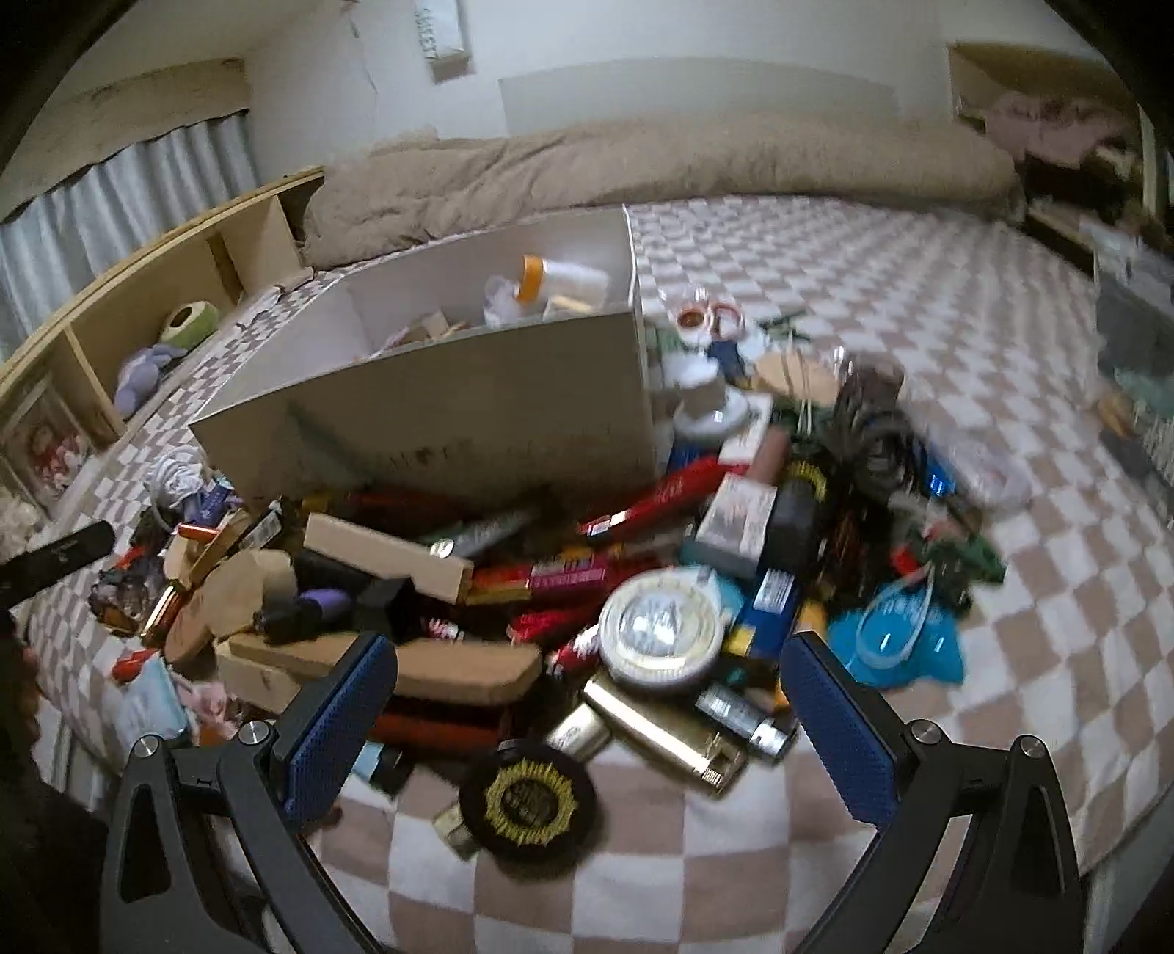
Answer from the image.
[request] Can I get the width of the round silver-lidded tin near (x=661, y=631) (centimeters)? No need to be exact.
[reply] 5 centimeters
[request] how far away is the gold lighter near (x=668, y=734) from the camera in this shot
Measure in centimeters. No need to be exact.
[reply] 16 centimeters
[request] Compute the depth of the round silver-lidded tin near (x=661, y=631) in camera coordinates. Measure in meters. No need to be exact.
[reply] 0.17 meters
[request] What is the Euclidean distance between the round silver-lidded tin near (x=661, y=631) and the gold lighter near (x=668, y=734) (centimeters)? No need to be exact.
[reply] 4 centimeters
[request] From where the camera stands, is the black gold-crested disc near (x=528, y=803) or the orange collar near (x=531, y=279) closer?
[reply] The black gold-crested disc
